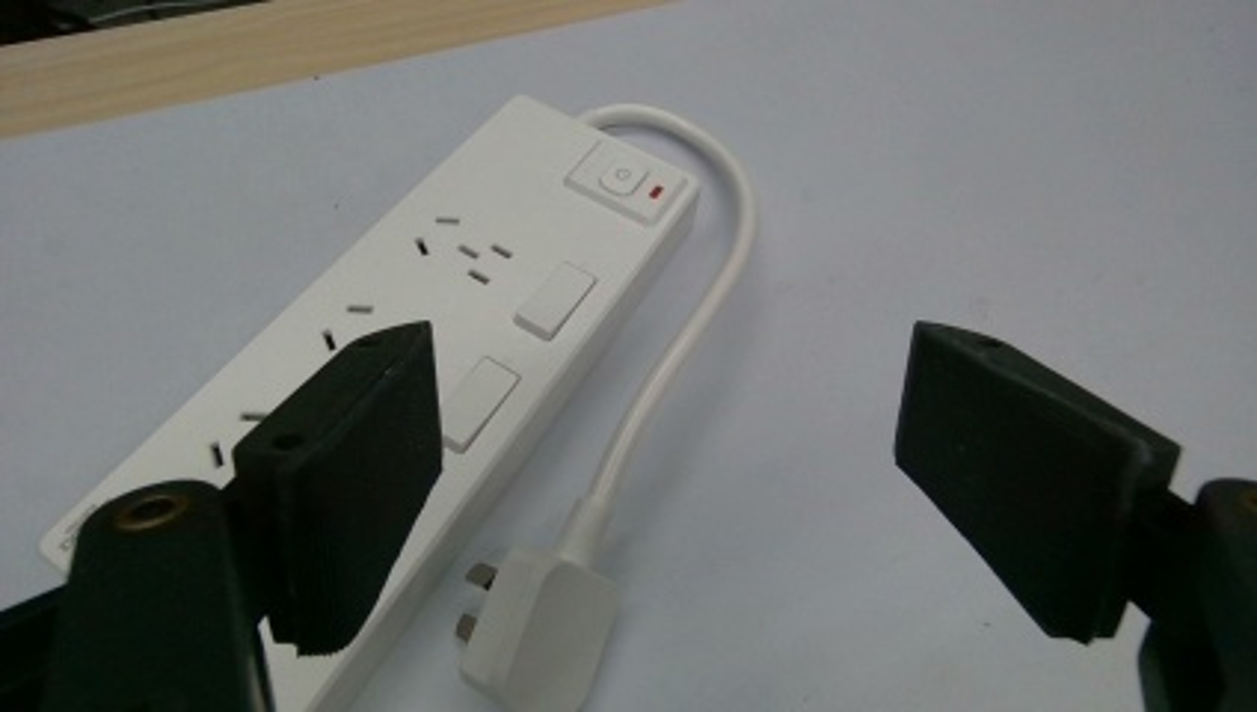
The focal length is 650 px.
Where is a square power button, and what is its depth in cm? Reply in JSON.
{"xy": [635, 185], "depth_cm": 23.4}
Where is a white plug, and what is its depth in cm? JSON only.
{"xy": [538, 633], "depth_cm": 15.3}
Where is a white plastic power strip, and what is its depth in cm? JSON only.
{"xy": [517, 253], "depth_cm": 21.8}
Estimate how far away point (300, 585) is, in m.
0.07
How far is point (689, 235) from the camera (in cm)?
25.8
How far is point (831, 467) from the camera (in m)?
0.21
